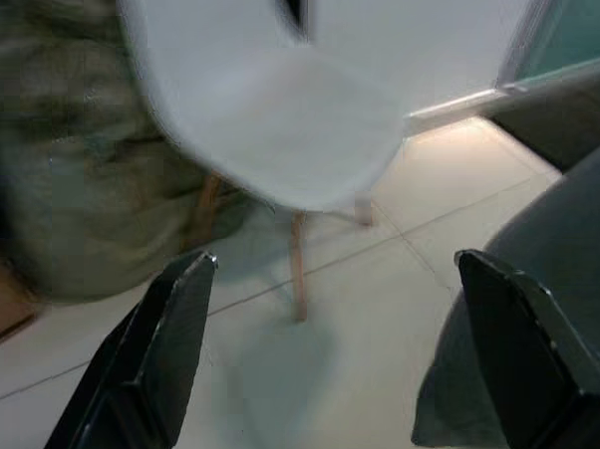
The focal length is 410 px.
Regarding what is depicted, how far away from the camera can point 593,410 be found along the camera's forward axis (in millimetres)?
64

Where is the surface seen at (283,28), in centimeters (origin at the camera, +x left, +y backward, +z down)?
(3.5, -85.9, -41.4)

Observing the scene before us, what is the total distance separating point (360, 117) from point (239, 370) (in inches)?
22.75

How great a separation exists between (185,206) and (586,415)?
868mm

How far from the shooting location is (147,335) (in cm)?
7.5

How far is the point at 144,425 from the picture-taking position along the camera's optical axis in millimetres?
71

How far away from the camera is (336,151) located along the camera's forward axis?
0.760 m

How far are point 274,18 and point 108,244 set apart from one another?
0.566m

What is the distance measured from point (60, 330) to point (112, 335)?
3.166 feet

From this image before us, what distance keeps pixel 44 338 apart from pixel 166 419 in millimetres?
977

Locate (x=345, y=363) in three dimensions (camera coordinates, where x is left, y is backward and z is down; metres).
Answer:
(-0.097, -0.877, 0.298)

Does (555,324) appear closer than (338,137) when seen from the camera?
Yes

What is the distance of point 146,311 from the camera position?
81mm

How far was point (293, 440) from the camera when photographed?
79.5cm

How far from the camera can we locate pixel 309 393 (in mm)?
841

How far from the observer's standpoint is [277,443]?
791 millimetres

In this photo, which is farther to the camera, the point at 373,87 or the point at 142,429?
the point at 373,87

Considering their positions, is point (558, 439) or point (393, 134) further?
point (393, 134)

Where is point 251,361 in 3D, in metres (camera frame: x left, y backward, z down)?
(0.103, -0.877, 0.292)

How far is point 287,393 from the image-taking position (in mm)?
841
